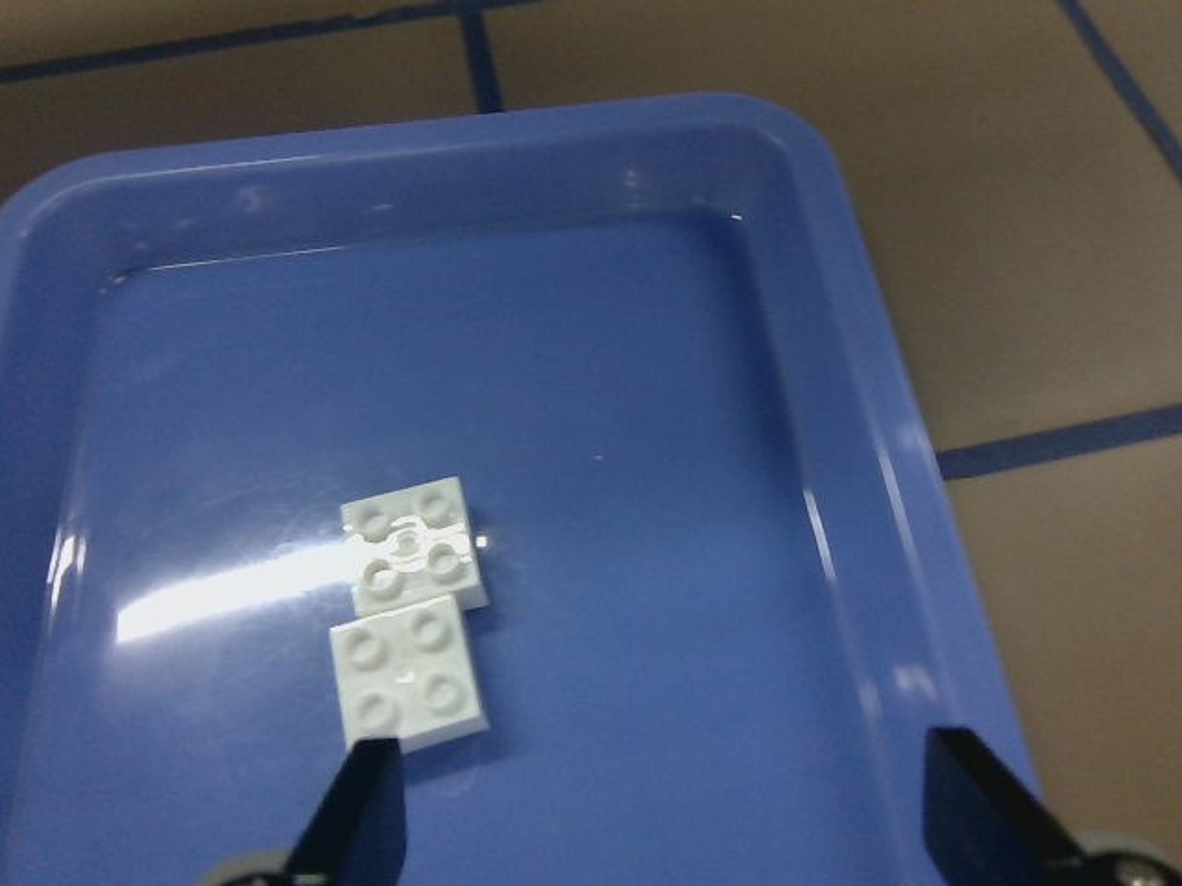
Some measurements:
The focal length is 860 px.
The camera sees the block @ column 409, row 687 at a depth of 210 millimeters.
The real-world width of the block @ column 409, row 687 is close to 32 millimeters.
Judging by eye, the tray @ column 601, row 312 is 282 millimeters from the camera.
Taking depth into account, the block @ column 409, row 687 and the tray @ column 601, row 312 are 134 millimeters apart.
